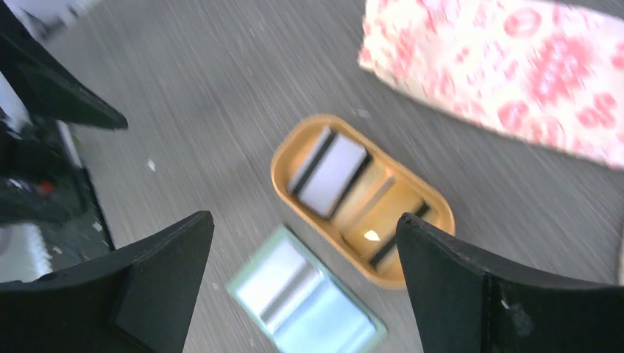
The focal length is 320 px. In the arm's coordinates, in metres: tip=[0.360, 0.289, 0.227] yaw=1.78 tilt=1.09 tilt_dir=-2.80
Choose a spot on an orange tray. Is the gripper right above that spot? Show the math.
Orange tray: pixel (388, 193)
Where the gripper would land: (351, 234)
Error right in the picture: about 0.041 m
Error up in the picture: about 0.042 m
Picture right, in the arm's axes = (cos(yaw), sin(yaw)) = (cos(1.78), sin(1.78)) = (-0.208, 0.978)
Picture up, in the arm's axes = (-sin(yaw), cos(yaw)) = (-0.978, -0.208)
Move = error right * picture right + error up * picture up = 0.041 * (-0.208, 0.978) + 0.042 * (-0.978, -0.208) = (-0.050, 0.031) m
Goal = tip + move = (0.360, 0.289) + (-0.050, 0.031) = (0.310, 0.320) m
Distance to move = sqrt((-0.050)^2 + 0.031^2) = 0.059 m
Lined up (within 0.02 m)? 0.059 >= 0.02, so no
